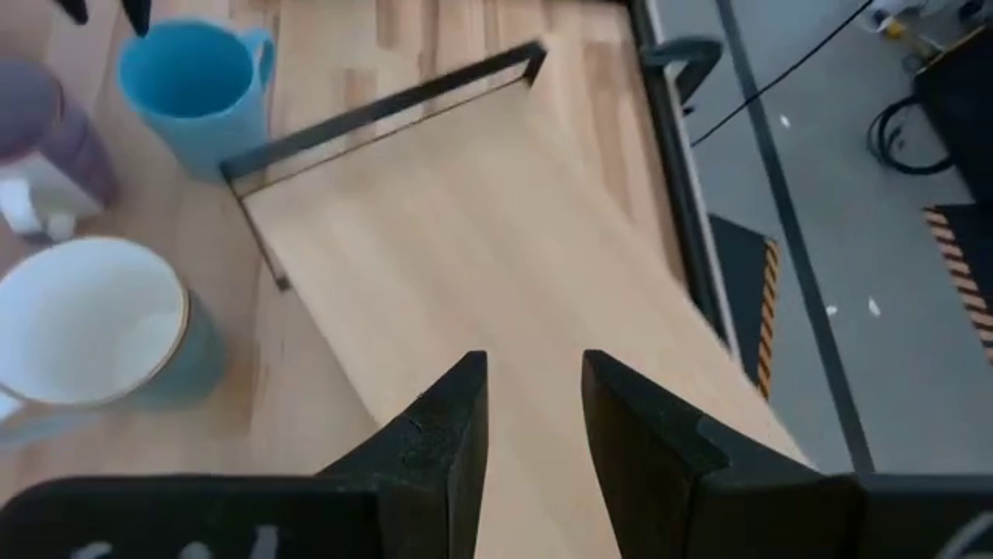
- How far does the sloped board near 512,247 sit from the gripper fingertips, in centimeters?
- Looks like 19.7 cm.
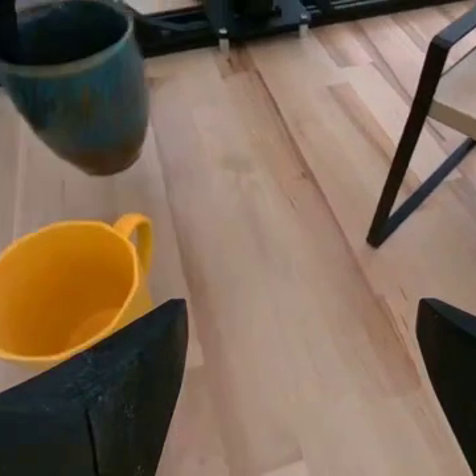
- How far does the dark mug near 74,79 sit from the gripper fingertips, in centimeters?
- Looks like 24.4 cm.
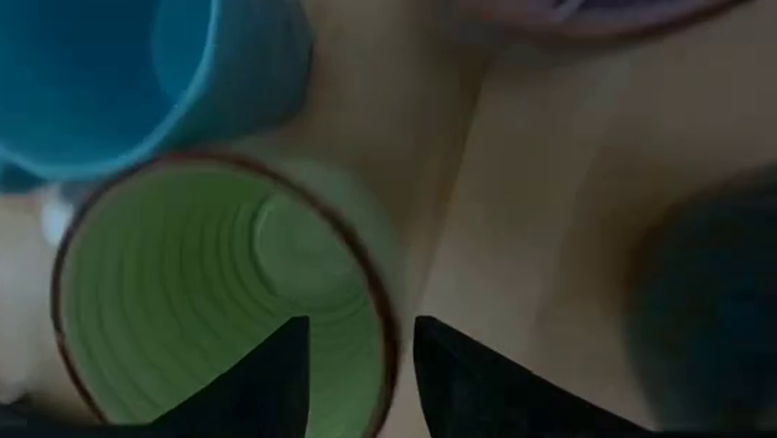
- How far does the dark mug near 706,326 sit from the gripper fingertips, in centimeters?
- Looks like 15.0 cm.
